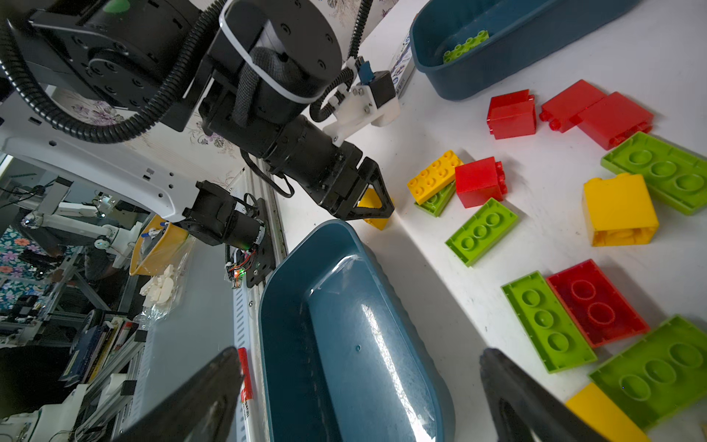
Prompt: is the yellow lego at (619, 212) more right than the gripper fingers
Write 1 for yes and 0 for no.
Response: 1

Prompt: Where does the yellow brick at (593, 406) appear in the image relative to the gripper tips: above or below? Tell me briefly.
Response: In the image, the yellow brick at (593, 406) is below the gripper tips.

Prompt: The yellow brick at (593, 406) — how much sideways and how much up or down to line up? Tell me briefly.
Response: It needs 0.140 m right and 0.071 m down.

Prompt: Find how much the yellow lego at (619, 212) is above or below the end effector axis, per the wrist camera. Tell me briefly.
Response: Go 0.013 m up.

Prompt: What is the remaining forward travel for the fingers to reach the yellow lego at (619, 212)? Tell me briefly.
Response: Approximately 0.093 m.

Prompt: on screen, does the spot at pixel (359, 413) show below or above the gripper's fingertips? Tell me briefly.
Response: The spot at pixel (359, 413) appears below the gripper's fingertips in the picture.

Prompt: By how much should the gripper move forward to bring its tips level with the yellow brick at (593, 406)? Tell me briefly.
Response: About 0.020 m.

